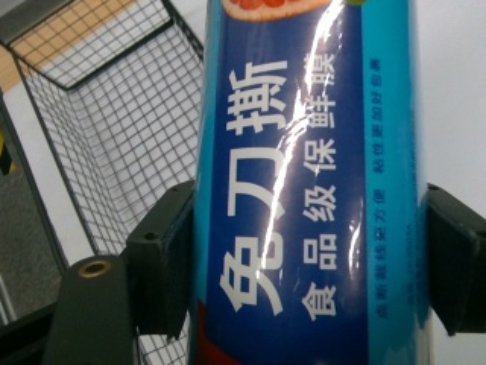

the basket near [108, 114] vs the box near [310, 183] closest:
box
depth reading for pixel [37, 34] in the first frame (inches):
16.2
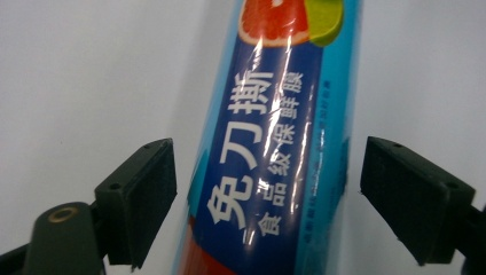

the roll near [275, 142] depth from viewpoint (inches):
2.9
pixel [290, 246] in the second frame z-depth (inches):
2.7
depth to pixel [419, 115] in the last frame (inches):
5.2
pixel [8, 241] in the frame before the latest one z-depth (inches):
51.3
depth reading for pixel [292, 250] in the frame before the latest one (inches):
2.5
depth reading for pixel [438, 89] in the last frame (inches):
5.3
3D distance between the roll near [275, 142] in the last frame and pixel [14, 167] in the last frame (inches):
6.0
